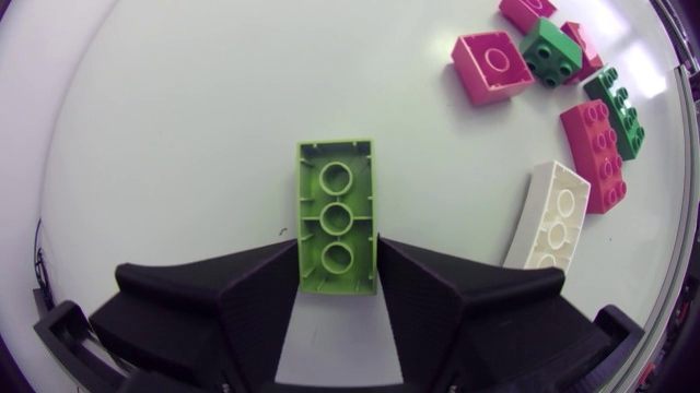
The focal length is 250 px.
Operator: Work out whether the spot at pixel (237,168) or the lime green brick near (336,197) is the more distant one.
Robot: the spot at pixel (237,168)
